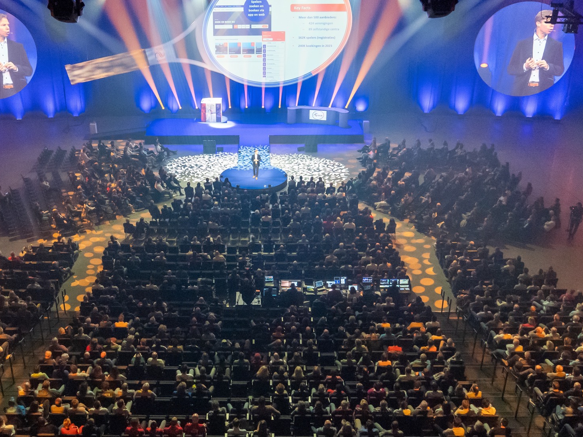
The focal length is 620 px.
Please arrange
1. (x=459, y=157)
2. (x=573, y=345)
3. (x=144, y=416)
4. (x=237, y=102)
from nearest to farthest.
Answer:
(x=144, y=416)
(x=573, y=345)
(x=459, y=157)
(x=237, y=102)

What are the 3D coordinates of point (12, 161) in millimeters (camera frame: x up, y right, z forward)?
(2232, -10858, 23389)

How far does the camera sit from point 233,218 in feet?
56.1

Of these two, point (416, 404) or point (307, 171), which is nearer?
point (416, 404)

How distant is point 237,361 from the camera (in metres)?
10.9

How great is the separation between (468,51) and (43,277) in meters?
23.5

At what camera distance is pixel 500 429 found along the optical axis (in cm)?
944

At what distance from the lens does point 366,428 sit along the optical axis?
9500mm

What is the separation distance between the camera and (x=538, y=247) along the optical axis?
17.7 m

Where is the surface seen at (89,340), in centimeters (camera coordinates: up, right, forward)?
(-229, -379, 1138)

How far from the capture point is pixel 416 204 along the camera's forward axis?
19.3 meters

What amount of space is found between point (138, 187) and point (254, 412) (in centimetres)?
1189

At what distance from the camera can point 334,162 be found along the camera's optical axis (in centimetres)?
2436

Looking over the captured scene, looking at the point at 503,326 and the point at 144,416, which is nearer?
the point at 144,416

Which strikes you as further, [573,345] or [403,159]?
[403,159]

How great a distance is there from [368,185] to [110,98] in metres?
15.7

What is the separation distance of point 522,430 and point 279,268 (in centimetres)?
627

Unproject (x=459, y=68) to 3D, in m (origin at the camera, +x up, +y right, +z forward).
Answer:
(7.22, 8.03, 30.55)

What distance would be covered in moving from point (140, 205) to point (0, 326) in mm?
8403

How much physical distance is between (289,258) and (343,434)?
20.5 feet

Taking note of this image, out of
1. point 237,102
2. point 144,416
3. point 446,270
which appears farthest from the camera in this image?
point 237,102

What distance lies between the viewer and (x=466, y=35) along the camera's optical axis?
30030mm

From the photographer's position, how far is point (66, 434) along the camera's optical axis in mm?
9195
